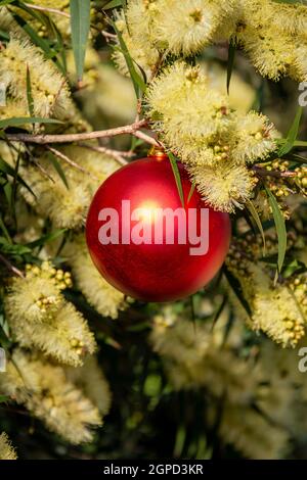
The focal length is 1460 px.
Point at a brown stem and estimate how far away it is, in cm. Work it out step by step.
Location: (84, 135)
Edges: (8, 139), (154, 139)
Apparent size = 154 - 8 = 146 px
True size ≈ 6.4 cm
Depth = focal length * true size / apparent size = 1460 * 6.4 / 146 = 64.0 cm
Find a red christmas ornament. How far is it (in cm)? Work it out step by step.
Location: (155, 233)
Edges: (105, 181), (204, 285)
Apparent size = sqrt((204 - 105)^2 + (285 - 181)^2) = 144 px
True size ≈ 6.0 cm
Depth = focal length * true size / apparent size = 1460 * 6.0 / 144 = 60.8 cm
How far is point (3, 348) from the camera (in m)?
0.701
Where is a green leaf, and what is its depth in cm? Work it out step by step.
Location: (278, 229)
Edges: (266, 187), (279, 273)
Apparent size = sqrt((279 - 266)^2 + (273 - 187)^2) = 87 px
True size ≈ 3.6 cm
Depth = focal length * true size / apparent size = 1460 * 3.6 / 87 = 60.4 cm
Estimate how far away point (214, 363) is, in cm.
84.5
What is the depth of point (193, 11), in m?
0.570
